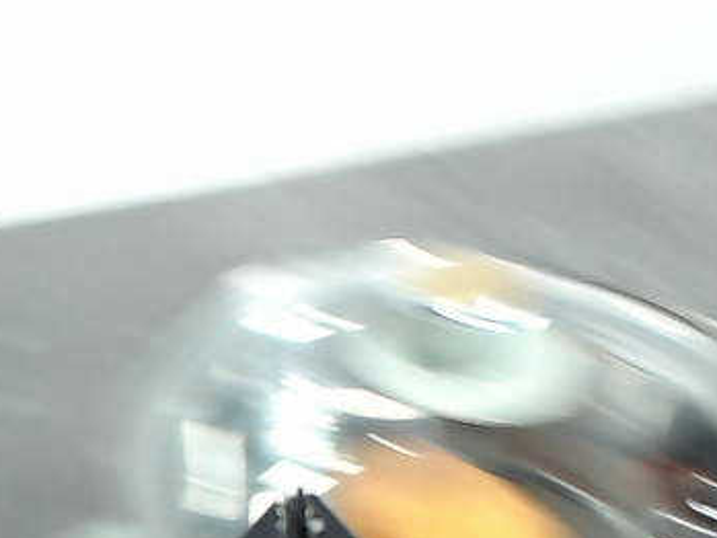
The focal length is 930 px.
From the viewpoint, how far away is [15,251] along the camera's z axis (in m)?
0.695

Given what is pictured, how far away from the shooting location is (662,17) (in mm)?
1003

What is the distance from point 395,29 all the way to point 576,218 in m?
0.267

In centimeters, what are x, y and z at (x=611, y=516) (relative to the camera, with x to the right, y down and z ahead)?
(10.7, 10.6, 39.9)

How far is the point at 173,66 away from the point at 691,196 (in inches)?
16.96

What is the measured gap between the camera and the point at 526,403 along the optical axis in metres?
0.286

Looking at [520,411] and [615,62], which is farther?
[615,62]

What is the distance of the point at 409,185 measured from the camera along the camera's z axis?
0.770 meters

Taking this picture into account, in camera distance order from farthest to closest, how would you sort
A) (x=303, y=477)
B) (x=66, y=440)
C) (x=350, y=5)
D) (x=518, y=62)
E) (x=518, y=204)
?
(x=518, y=62) > (x=350, y=5) > (x=518, y=204) > (x=66, y=440) > (x=303, y=477)

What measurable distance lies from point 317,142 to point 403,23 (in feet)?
0.446

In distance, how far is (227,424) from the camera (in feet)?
1.209

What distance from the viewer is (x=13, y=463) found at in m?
0.492

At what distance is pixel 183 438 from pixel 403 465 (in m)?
0.086

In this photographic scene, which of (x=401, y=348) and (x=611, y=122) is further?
(x=611, y=122)

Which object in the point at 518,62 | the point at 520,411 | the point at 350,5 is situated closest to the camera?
the point at 520,411

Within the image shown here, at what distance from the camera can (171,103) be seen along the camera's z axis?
804 mm

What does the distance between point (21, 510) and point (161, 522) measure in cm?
21.3

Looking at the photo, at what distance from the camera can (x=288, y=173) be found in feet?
2.597

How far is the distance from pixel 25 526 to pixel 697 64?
831mm

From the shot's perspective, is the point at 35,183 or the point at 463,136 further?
the point at 463,136

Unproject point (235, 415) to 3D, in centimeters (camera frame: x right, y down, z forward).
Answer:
(-5.0, 6.0, 37.4)

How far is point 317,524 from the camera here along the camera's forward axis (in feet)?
0.382

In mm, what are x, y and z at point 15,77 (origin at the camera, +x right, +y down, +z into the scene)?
(-271, -152, 737)
